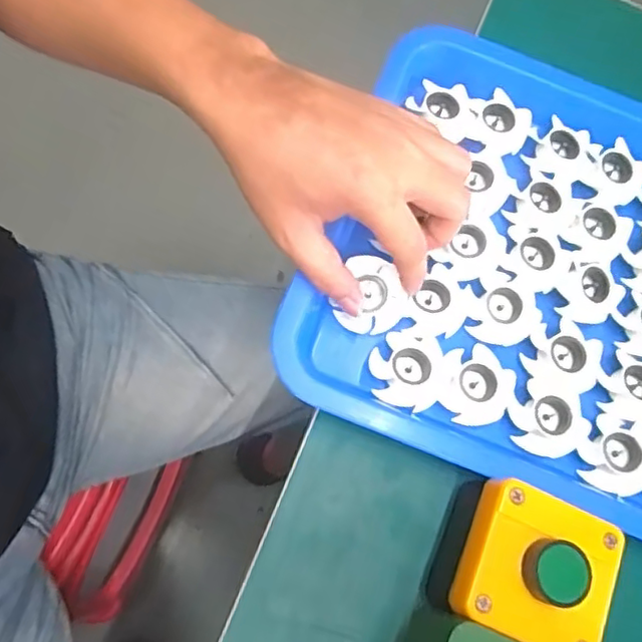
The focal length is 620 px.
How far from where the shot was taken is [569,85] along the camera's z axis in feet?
1.318

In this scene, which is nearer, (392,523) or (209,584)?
(392,523)

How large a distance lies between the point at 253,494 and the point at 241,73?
0.955 m

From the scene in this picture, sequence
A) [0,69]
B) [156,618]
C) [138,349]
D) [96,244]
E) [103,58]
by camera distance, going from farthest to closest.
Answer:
[156,618]
[96,244]
[0,69]
[138,349]
[103,58]

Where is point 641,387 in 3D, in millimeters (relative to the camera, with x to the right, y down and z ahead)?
(188, 39, 368)

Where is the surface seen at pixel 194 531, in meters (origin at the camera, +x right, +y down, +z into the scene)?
(-0.224, 0.371, 1.102)

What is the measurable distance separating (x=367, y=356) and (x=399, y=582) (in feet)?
0.404

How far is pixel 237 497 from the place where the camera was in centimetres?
113.8

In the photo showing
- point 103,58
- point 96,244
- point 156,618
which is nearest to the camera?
point 103,58

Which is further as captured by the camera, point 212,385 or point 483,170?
point 212,385

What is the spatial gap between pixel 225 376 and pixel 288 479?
0.709ft

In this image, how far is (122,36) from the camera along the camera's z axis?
309 mm

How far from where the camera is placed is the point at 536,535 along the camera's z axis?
29.8cm

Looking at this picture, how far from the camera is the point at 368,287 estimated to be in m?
0.365

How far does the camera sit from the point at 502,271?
379 mm

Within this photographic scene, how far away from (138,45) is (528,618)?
32.9cm

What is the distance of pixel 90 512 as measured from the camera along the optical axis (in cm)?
63.3

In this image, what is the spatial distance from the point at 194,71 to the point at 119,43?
5.0cm

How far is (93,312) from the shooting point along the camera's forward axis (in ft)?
1.661

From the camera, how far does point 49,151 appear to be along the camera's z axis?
2.066 ft

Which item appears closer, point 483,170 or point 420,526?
point 420,526

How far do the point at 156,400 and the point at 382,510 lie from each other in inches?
9.85

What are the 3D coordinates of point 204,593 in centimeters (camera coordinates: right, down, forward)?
(-19.5, 45.5, 104.3)
